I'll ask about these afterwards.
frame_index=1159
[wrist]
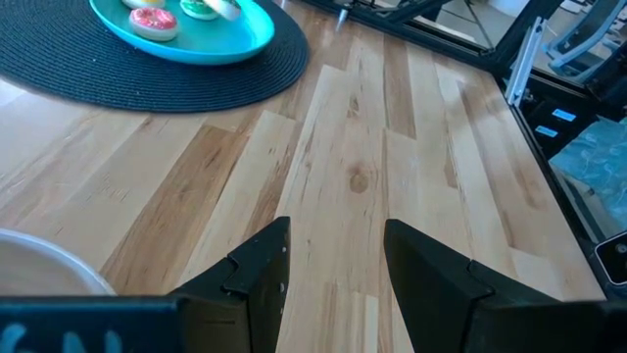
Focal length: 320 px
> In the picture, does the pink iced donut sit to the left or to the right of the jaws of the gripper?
left
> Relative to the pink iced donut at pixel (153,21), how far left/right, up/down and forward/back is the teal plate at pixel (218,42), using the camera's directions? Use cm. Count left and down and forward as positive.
(-6.0, 0.7, 4.1)
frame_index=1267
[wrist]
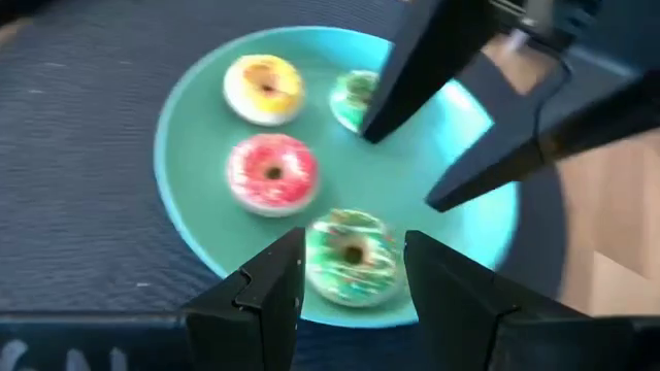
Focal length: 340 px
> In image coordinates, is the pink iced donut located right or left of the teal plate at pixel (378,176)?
left
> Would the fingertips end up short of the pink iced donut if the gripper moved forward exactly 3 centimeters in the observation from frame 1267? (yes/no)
Yes
